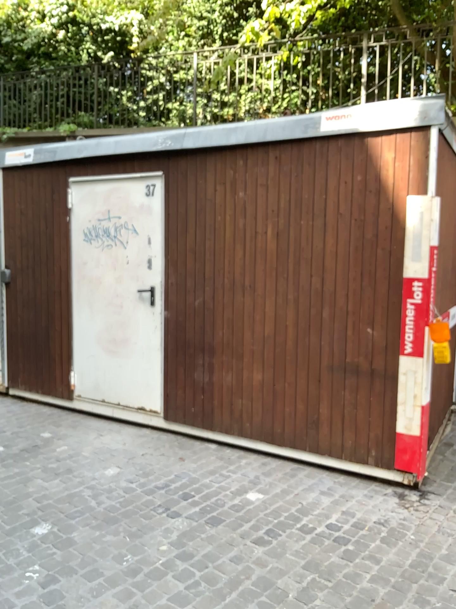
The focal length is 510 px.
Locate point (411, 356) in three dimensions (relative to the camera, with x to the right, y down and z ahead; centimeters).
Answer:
(115, 34, 321)

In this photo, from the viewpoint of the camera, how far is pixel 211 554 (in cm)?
258

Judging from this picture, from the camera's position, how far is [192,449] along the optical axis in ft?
13.0

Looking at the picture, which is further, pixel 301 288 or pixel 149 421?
pixel 149 421

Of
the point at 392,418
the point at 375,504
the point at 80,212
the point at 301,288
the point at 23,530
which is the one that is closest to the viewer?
the point at 23,530

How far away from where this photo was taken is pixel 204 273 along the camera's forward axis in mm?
4004

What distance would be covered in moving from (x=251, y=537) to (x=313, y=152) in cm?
245

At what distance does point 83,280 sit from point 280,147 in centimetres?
221

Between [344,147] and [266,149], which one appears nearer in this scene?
[344,147]

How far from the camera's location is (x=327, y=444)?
361 cm

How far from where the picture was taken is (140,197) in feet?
14.0

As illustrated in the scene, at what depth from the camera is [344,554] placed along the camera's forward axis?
8.48ft

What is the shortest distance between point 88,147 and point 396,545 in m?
3.77

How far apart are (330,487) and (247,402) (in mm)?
894

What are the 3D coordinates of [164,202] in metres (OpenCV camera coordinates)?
(-0.53, -0.81, 4.13)

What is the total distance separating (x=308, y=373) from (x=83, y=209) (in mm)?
2536

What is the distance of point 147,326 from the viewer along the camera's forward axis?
432 cm

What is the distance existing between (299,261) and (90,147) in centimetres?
214

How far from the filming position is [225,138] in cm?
373

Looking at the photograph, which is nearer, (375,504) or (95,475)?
(375,504)

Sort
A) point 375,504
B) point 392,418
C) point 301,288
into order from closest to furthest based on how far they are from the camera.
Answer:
point 375,504 → point 392,418 → point 301,288

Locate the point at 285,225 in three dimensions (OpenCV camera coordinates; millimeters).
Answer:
(400, -546, 3633)

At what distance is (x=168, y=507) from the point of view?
3043 millimetres
